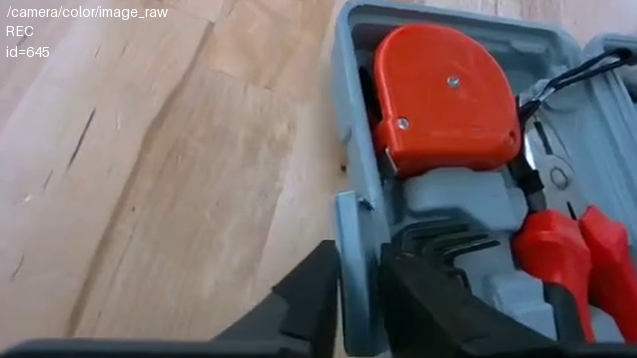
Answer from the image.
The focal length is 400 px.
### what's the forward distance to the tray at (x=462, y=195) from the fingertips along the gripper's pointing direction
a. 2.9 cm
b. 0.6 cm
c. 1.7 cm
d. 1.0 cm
a. 2.9 cm

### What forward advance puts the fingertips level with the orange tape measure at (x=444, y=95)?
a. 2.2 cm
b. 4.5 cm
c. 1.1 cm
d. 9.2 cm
b. 4.5 cm

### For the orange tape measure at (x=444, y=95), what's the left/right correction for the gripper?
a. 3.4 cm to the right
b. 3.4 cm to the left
a. 3.4 cm to the right

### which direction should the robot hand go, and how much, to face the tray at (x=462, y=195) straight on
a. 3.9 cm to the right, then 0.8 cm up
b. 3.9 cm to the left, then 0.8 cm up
a. 3.9 cm to the right, then 0.8 cm up

